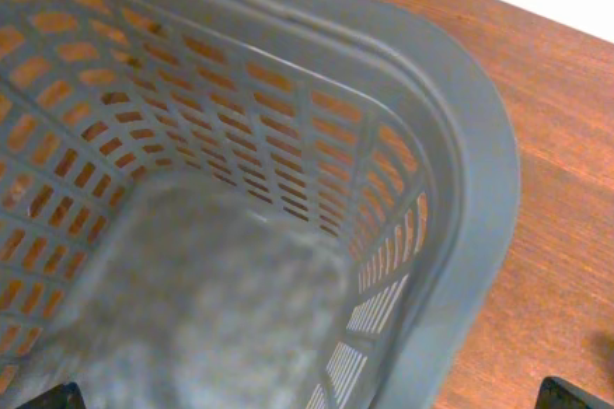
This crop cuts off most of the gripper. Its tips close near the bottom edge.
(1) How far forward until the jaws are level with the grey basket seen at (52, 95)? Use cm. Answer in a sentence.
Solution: In the gripper's forward direction, the gap from the tips to the grey basket seen at (52, 95) measures 25.5 cm.
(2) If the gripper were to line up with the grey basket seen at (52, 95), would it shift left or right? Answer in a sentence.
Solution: In this image, the grey basket seen at (52, 95) sits on the gripper's left.
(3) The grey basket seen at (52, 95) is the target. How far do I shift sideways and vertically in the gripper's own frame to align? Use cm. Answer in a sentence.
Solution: Aligning the claw with the grey basket seen at (52, 95) in the gripper frame takes 18.2 cm left and 2.7 cm up.
